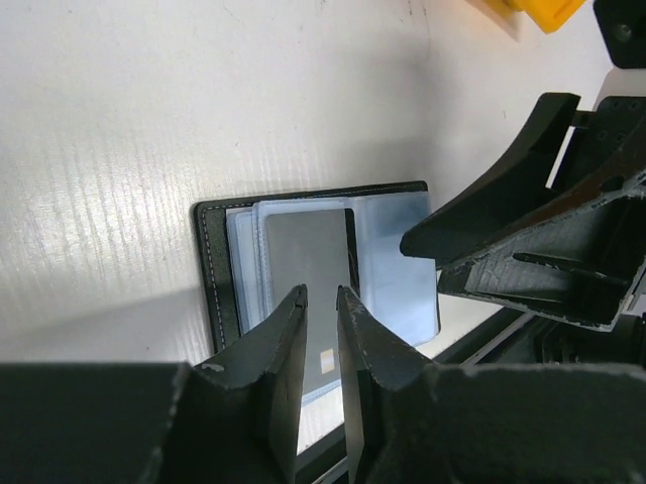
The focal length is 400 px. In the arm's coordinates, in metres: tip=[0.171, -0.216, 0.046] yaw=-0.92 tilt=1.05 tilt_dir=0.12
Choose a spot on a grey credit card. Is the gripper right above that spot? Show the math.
Grey credit card: pixel (313, 246)
Spot straight below the gripper: (265, 284)
Gap right in the image: about 0.018 m
Gap up in the image: about 0.017 m
Image right, in the arm's axes = (cos(yaw), sin(yaw)) = (cos(-0.92), sin(-0.92)) = (0.606, -0.796)
Image up, in the arm's axes = (-sin(yaw), cos(yaw)) = (0.796, 0.606)
Move = gap right * image right + gap up * image up = 0.018 * (0.606, -0.796) + 0.017 * (0.796, 0.606) = (0.024, -0.004) m
Target = tip + move = (0.171, -0.216) + (0.024, -0.004) = (0.195, -0.220) m
Distance to move = sqrt(0.024^2 + (-0.004)^2) = 0.024 m
Lined up (within 0.02 m)? 0.024 >= 0.02, so no
